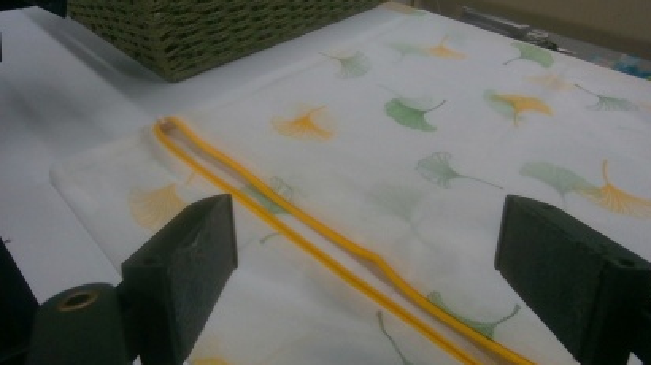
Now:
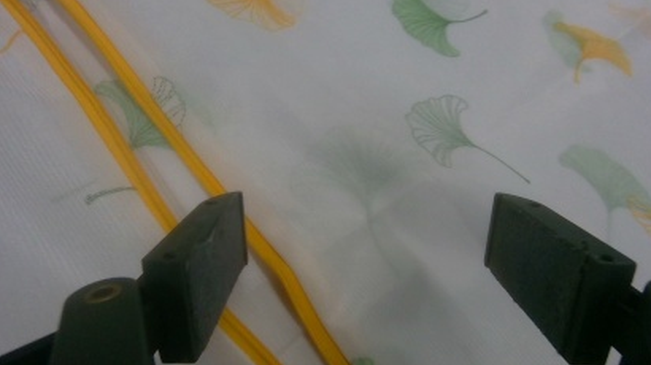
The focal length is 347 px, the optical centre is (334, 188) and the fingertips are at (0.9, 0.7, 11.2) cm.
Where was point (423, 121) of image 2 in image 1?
[426, 169]
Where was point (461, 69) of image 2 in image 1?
[440, 136]
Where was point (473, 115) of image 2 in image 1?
[456, 159]
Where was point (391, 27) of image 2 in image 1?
[390, 124]
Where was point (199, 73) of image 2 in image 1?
[292, 171]
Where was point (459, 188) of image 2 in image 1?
[460, 199]
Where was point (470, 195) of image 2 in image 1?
[468, 202]
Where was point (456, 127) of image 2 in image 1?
[447, 168]
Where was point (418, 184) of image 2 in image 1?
[434, 201]
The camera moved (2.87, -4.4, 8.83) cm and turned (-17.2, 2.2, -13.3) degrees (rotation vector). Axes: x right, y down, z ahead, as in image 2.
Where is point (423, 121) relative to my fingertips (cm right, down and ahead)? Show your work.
In image 1: (426, 169)
Lens distortion: small
Corrected for the turn = (426, 169) rotated by (17.2, -2.2, 13.3) degrees = (431, 83)
Parallax in y = 83 - 121 = -38 px
Pixels from centre = 83 - 188 = -105 px
Depth = (focal length * move down - pixels from centre * move ahead) / parallax = (347 * (-4.4) - (-105) * 8.83) / (-38) = (-1526.8 - (-927.15)) / (-38) = -599.65 / (-38) = 15.8 cm
Right of the camera = (x - centre x) * depth / focal length = (423 - 334) * 15.8 / 347 = 4.1 cm
Down from the camera = (y - centre y) * depth / focal length = (121 - 188) * 15.8 / 347 = -3.1 cm
From the fingertips = (right, down, depth) - fingertips = (4.1, -3.1, 15.8) - (0.9, 0.7, 11.2) = (3.2, -3.8, 4.6) cm
Between the fingers? no
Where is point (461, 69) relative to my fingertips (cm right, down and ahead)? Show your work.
In image 1: (440, 136)
Lens distortion: small
Corrected for the turn = (440, 136) rotated by (17.2, -2.2, 13.3) degrees = (456, 51)
Parallax in y = 51 - 69 = -18 px
Pixels from centre = 51 - 188 = -137 px
Depth = (focal length * move down - pixels from centre * move ahead) / parallax = (347 * (-4.4) - (-137) * 8.83) / (-18) = (-1526.8 - (-1209.71)) / (-18) = -317.09 / (-18) = 17.6 cm
Right of the camera = (x - centre x) * depth / focal length = (461 - 334) * 17.6 / 347 = 6.4 cm
Down from the camera = (y - centre y) * depth / focal length = (69 - 188) * 17.6 / 347 = -6.0 cm
From the fingertips = (right, down, depth) - fingertips = (6.4, -6.0, 17.6) - (0.9, 0.7, 11.2) = (5.5, -6.7, 6.4) cm
Between the fingers? no
